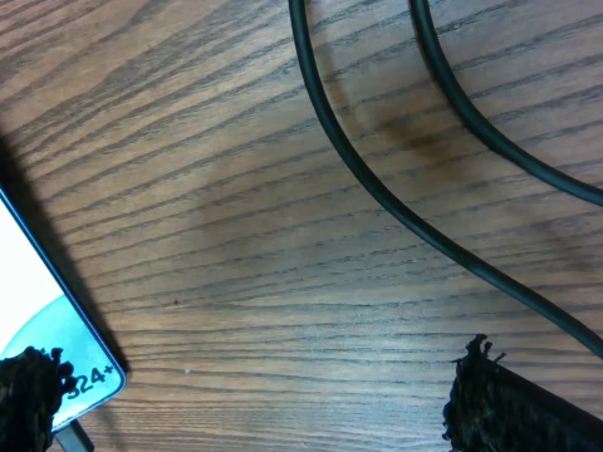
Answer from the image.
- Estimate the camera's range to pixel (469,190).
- Roughly 5.5 inches.
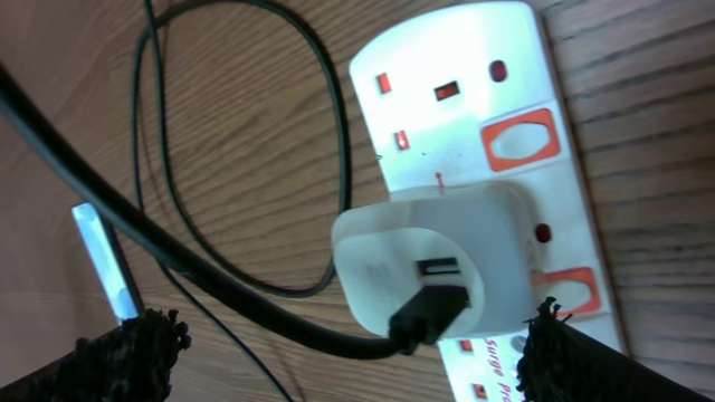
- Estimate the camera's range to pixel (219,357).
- Roughly 13.0 inches.
